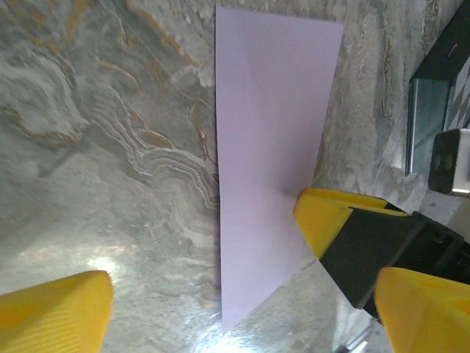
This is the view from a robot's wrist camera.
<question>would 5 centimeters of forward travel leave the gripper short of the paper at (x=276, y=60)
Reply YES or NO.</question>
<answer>YES</answer>
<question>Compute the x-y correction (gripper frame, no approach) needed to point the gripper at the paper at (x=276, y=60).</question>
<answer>Move 1.8 centimeters to the right and 6.1 centimeters up.</answer>
